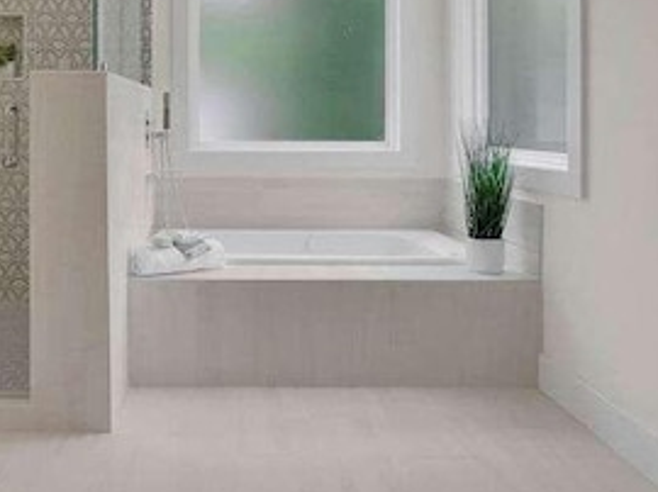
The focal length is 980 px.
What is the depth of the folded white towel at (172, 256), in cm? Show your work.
Edges: (129, 261), (224, 251)
Real size ≈ 36.6 cm
Apparent size = √((224 - 129)² + (261 - 251)²) = 96 px
Depth = focal length · real size / apparent size = 980 · 36.6 / 96 = 373.6 cm
